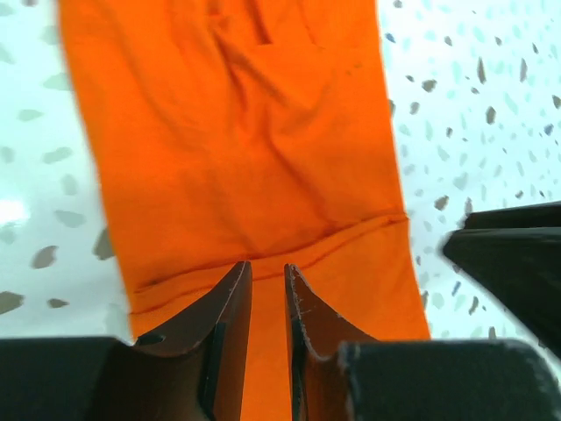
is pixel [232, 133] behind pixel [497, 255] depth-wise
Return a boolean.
true
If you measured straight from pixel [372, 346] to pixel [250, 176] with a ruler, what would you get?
19.1 cm
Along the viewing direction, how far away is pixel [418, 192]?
30.2 cm
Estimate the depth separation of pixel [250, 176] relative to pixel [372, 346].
18.5 cm
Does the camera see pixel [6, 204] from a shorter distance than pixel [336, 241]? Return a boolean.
true
